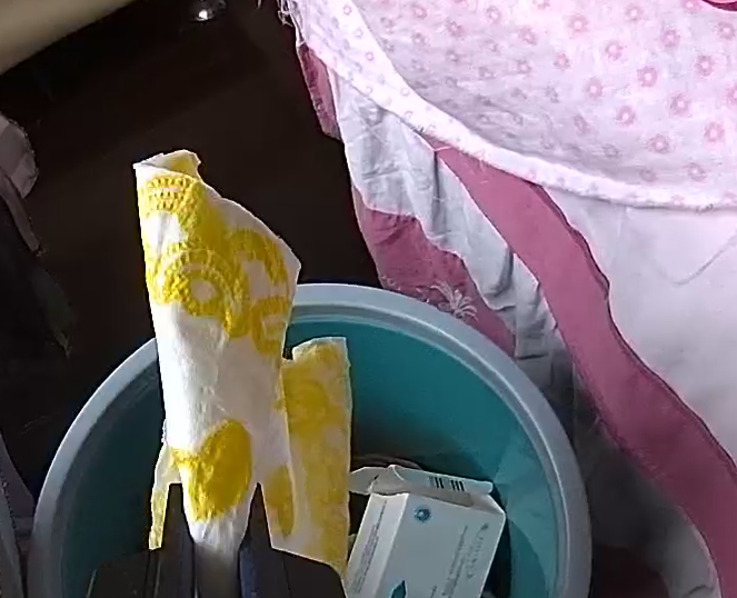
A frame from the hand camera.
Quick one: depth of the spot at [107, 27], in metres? 1.159 m.
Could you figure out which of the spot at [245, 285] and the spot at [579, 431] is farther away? The spot at [579, 431].
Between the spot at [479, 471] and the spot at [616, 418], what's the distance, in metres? 0.111 m.
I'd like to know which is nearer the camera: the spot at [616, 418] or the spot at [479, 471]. The spot at [616, 418].
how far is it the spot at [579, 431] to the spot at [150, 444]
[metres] 0.213 m.
